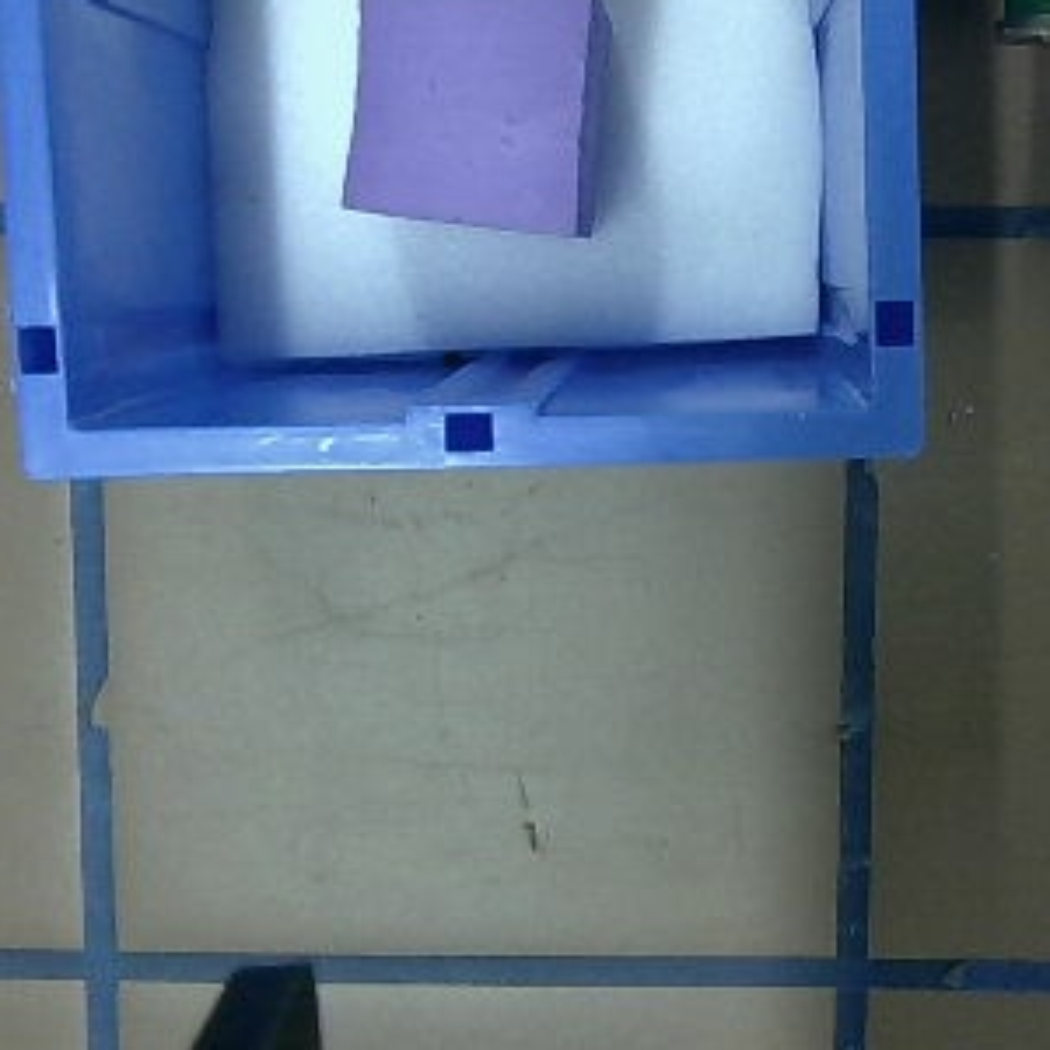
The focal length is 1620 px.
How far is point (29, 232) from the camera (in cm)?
35.5
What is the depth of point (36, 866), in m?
0.515
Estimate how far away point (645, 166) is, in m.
0.454
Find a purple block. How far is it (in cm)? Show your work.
Position in the image: (477, 64)
Opposite edges: (359, 90), (600, 110)
Apparent span = √((600 − 359)² + (110 − 90)²) = 242 px
Physical span ≈ 5.9 cm
Distance = focal length × physical span / apparent span = 1620 × 5.9 / 242 = 39.5 cm
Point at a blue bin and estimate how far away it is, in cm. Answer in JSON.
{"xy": [127, 393], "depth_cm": 39.2}
